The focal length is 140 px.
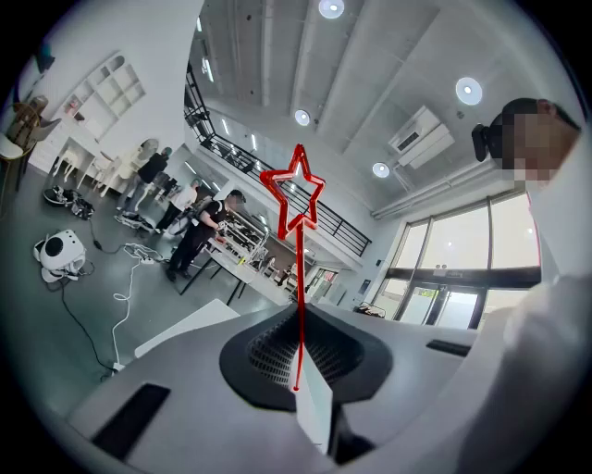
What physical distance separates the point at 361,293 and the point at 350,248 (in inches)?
58.60

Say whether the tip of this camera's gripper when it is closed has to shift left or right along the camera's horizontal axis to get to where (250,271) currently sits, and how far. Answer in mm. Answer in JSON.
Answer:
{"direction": "left", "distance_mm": 817}

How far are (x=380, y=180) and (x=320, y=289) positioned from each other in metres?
4.64

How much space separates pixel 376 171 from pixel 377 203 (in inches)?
69.68

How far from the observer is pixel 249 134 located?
19.754ft

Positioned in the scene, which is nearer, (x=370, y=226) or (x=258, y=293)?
(x=258, y=293)

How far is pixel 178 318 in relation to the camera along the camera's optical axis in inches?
43.48

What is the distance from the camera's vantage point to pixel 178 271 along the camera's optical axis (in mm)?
1899

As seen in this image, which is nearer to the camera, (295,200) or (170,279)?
(170,279)

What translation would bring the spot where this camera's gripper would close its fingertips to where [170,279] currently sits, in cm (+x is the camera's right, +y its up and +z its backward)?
(-184.8, -57.4, -146.2)

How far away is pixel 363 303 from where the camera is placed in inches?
126.12

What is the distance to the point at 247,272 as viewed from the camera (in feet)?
6.96

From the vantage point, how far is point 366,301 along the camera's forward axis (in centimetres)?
329.9

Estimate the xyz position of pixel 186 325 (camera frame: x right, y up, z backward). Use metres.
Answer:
(-0.480, -0.387, -0.448)

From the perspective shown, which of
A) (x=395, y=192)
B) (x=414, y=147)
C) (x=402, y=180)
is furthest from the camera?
(x=395, y=192)

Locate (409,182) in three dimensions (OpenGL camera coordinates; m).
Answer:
(3.351, 1.597, -3.409)

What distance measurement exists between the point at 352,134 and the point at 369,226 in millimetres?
3371

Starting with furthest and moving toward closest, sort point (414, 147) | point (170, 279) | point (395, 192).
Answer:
point (395, 192) → point (414, 147) → point (170, 279)

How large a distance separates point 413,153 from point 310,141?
379.5 cm

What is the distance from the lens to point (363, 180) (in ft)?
16.41

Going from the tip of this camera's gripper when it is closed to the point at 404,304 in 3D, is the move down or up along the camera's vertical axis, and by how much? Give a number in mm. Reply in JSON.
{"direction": "down", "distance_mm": 1409}

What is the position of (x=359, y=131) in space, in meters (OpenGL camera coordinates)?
(2.008, 3.394, -3.734)

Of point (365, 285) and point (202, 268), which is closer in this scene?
point (202, 268)

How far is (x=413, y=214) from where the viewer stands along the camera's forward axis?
350.3 centimetres

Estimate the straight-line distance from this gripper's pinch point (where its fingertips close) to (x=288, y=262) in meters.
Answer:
7.14

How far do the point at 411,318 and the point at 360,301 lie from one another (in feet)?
4.66

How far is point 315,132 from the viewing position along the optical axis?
15.922ft
